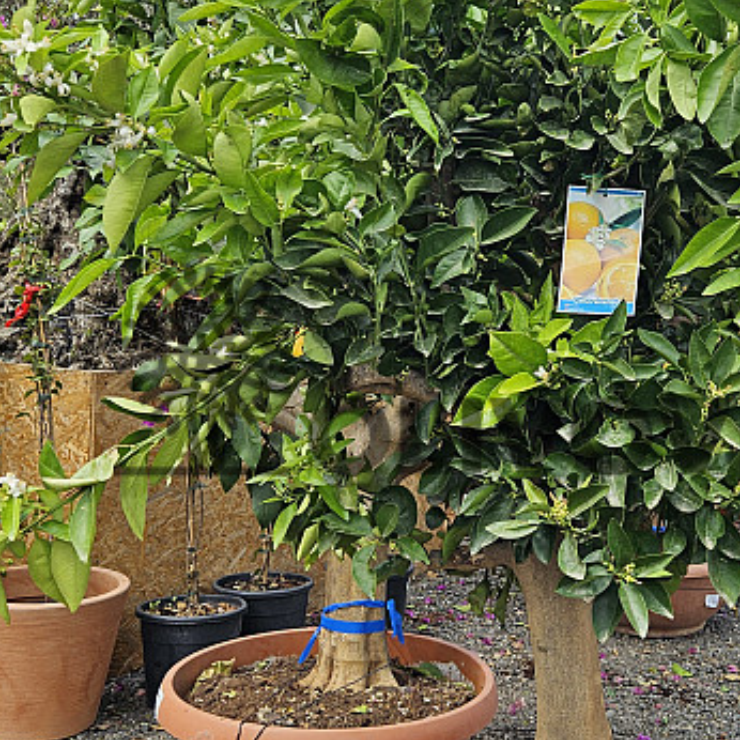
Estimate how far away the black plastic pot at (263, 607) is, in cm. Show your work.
Edge pixels: (214, 589), (312, 585)
True span ~ 38.3 cm
Span in the image = sqrt((312 - 214)**2 + (589 - 585)**2) = 98 px
Focal length ~ 1120 px
Distance from the camera = focal length * true span / span in the image = 1120 * 38.3 / 98 = 437.7 cm
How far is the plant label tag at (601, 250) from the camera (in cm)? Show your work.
Edge pixels: (606, 189), (596, 315)
True span ~ 16.8 cm
Span in the image = sqrt((606 - 596)**2 + (315 - 189)**2) = 126 px
Distance from the camera = focal length * true span / span in the image = 1120 * 16.8 / 126 = 149.3 cm
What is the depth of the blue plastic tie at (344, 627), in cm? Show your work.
Edge pixels: (299, 654), (403, 631)
True span ~ 28.1 cm
Span in the image = sqrt((403 - 299)**2 + (654 - 631)**2) = 107 px
Distance from the camera = focal length * true span / span in the image = 1120 * 28.1 / 107 = 294.1 cm
